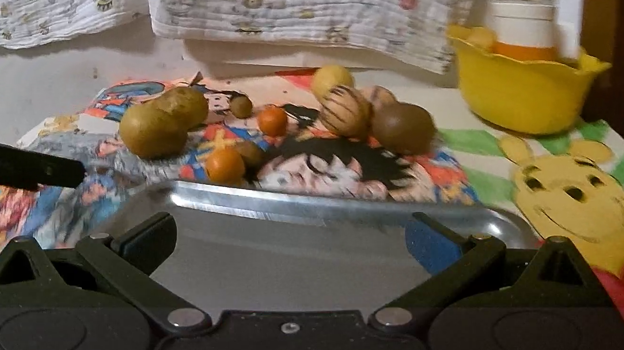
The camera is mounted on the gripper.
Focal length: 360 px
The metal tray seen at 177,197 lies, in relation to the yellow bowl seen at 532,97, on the left side of it in the image.
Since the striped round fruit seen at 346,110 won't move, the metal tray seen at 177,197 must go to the right in the image to meet it.
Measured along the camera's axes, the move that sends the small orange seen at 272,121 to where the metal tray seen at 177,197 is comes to 7.5 centimetres to the left, 6.6 centimetres down and 9.8 centimetres back.
